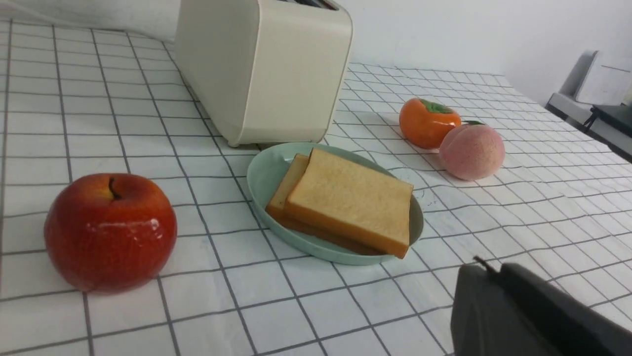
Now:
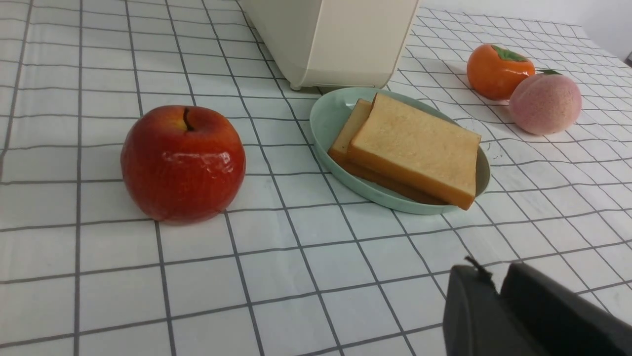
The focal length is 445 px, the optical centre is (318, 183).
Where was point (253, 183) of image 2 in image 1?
[188, 245]
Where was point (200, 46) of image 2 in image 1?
[135, 107]
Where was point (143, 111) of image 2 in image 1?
[72, 177]
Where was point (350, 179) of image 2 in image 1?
[288, 235]
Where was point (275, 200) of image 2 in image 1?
[211, 261]
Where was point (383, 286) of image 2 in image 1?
[323, 342]
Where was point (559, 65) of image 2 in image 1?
[486, 112]
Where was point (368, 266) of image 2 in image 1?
[308, 322]
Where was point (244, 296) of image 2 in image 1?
out of view
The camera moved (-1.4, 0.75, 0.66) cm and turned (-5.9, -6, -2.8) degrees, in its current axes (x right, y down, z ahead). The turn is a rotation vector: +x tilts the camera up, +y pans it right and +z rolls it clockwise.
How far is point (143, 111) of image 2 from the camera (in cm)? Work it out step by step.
Match in image 1: (72, 177)
Lens distortion: small
Corrected for the turn = (72, 177) rotated by (5.9, 6, 2.8) degrees = (130, 122)
Disparity in x = 130 - 143 = -13 px
Pixels from centre = 130 - 318 = -188 px
Depth = (focal length * move right - pixels from centre * move ahead) / disparity = (445 * (-1.4) - (-188) * 0.66) / (-13) = (-623 - (-124.08)) / (-13) = -498.92 / (-13) = 38.4 cm
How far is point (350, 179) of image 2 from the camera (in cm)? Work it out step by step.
Match in image 1: (288, 235)
Lens distortion: small
Corrected for the turn = (288, 235) rotated by (5.9, 6, 2.8) degrees = (333, 188)
Disparity in x = 333 - 350 = -17 px
Pixels from centre = 333 - 318 = 15 px
Depth = (focal length * move right - pixels from centre * move ahead) / disparity = (445 * (-1.4) - 15 * 0.66) / (-17) = (-623 - 9.9) / (-17) = -632.9 / (-17) = 37.2 cm
